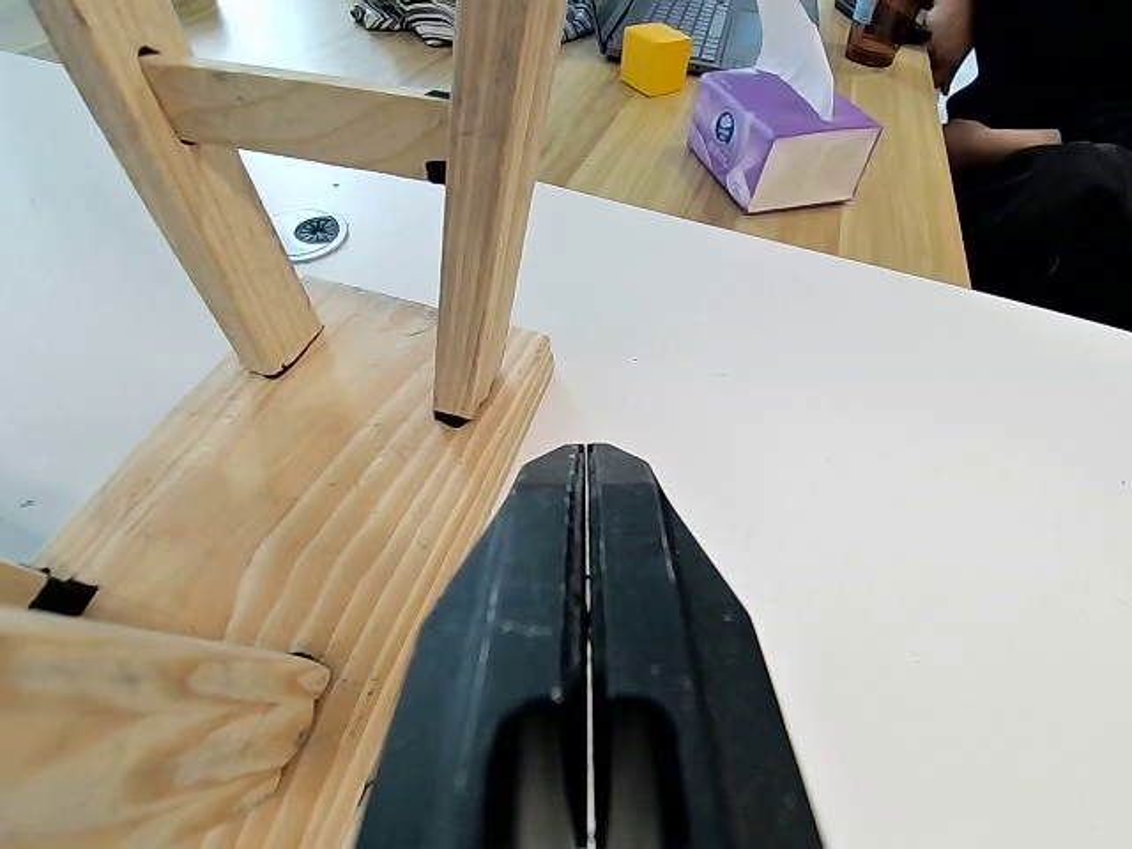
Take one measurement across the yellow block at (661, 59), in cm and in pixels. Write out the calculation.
Real size ≈ 6.8 cm
Opposite edges: (621, 56), (688, 62)
Apparent size = √((688 - 621)² + (62 - 56)²) = 67 px
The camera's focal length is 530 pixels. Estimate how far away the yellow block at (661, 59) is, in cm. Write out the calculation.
Distance = focal length × real size / apparent size = 530 × 6.8 / 67 = 53.8 cm
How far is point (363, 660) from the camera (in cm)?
16.6
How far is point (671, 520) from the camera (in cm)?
7.1
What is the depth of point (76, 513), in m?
0.191
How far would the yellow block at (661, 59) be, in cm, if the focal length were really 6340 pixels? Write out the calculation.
Distance = focal length × real size / apparent size = 6340 × 6.8 / 67 = 643.5 cm
